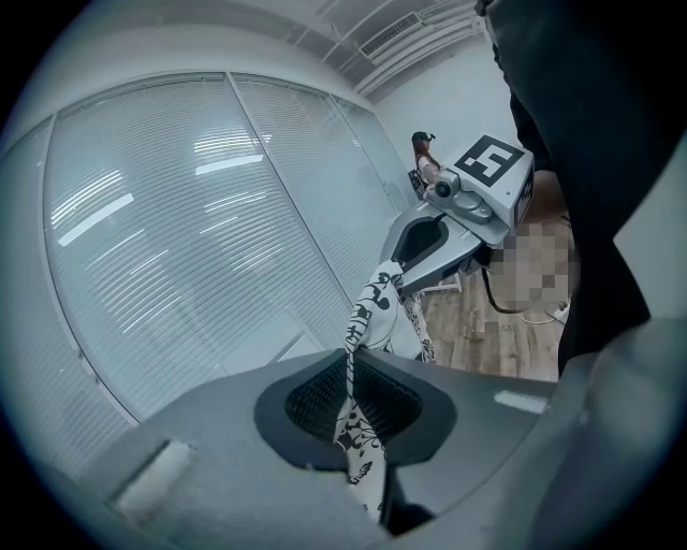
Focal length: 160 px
The estimated depth of the fabric located at (360, 322) from the camera is 106 millimeters.
The camera is separated from the spot at (293, 132) by 856 millimeters.
For the spot at (330, 182) versus the spot at (403, 335), closer to the camera is the spot at (403, 335).
From where the picture was taken, the spot at (233, 289) is about 555 millimeters away.
Of the spot at (340, 366) and the spot at (444, 179), the shallower in depth is the spot at (340, 366).
Measured from the camera, the spot at (476, 173) is 120 millimeters away.
Taking depth into account, the fabric located at (360, 322) and the spot at (233, 289) are 636 millimeters apart.
From the spot at (340, 366) to the spot at (444, 179) it is 189 millimeters.
